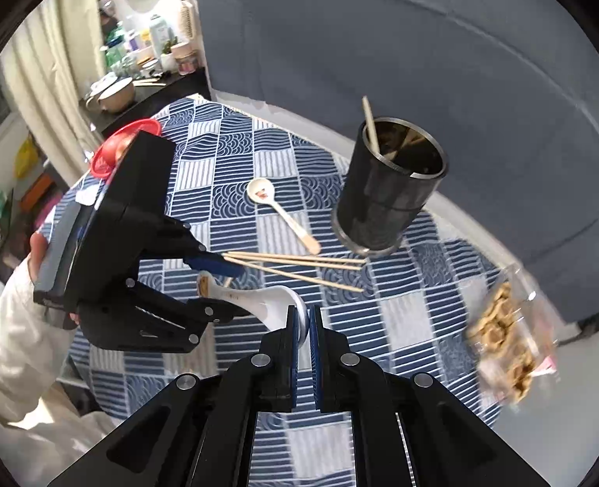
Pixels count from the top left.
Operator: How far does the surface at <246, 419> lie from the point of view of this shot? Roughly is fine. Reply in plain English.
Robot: Roughly 49 mm.
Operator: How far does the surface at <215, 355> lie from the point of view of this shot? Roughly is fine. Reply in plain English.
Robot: Roughly 261 mm.
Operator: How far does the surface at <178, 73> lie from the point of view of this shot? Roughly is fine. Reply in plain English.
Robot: Roughly 512 mm.
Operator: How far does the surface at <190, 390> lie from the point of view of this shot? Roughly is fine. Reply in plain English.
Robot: Roughly 57 mm.
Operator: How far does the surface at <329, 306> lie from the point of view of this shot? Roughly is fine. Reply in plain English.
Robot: Roughly 298 mm.
